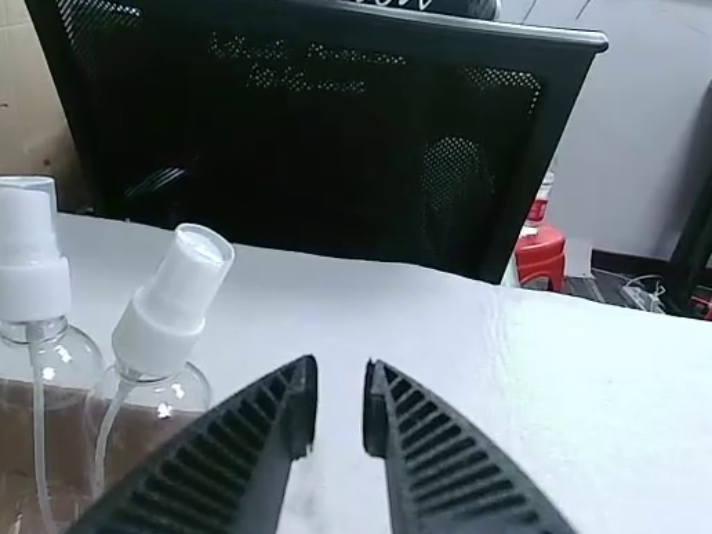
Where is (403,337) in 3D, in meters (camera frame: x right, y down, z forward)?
(0.031, 0.046, 0.408)

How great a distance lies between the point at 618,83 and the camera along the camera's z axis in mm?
1947

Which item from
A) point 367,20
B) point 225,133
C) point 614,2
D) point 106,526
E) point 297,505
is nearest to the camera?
point 106,526

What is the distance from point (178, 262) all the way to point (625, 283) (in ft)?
6.796

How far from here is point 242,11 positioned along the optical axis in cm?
44.2

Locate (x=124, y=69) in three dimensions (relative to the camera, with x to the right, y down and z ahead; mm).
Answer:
(-189, -162, 517)

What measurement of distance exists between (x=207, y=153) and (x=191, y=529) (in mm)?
505

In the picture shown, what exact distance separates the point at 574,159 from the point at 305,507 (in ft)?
6.458

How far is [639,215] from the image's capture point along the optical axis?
2100 mm

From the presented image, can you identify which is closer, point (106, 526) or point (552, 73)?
point (106, 526)

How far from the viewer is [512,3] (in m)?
1.882

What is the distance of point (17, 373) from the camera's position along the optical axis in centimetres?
20.0

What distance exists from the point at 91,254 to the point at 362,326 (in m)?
0.202

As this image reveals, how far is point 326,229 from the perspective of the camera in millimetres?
593

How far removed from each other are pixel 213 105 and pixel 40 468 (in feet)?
1.212

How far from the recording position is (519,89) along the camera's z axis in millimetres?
474

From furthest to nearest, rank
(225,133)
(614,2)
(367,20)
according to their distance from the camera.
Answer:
(614,2), (225,133), (367,20)

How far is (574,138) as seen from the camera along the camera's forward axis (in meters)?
2.017

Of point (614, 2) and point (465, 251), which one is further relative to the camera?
point (614, 2)

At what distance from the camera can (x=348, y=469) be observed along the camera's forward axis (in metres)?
0.300

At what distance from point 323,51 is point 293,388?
14.86 inches

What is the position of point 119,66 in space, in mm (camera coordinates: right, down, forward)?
(-194, -164, 517)

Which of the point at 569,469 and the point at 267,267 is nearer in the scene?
the point at 569,469
